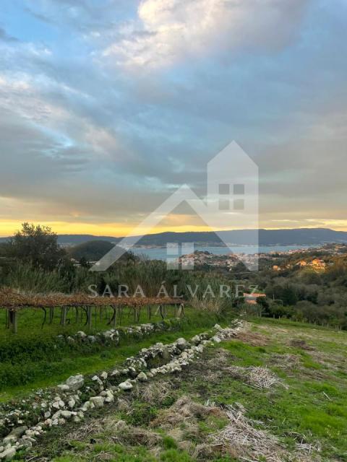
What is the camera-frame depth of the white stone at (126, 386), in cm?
570.7
